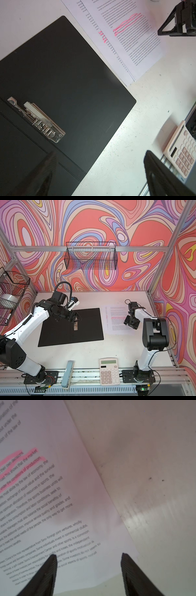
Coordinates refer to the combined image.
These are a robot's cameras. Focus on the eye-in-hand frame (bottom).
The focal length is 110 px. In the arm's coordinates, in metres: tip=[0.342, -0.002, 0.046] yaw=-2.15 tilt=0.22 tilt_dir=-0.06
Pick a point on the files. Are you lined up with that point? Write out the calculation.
Files: at (21, 501)
Spot straight below the gripper: (89, 535)
Gap right in the picture ≈ -0.075 m
Gap up in the picture ≈ 0.037 m
Picture right, in the arm's axes = (cos(yaw), sin(yaw)) = (cos(-2.15), sin(-2.15)) = (-0.547, -0.837)
Picture up, in the arm's axes = (-sin(yaw), cos(yaw)) = (0.837, -0.547)
Move = gap right × picture right + gap up × picture up = -0.075 × (-0.547, -0.837) + 0.037 × (0.837, -0.547) = (0.072, 0.043) m
New position = tip + move = (0.342, -0.002) + (0.072, 0.043) = (0.414, 0.041) m
Length of the move = √(0.072² + 0.043²) = 0.084 m
Lined up (within 0.02 m)? 0.084 ≥ 0.02, so no
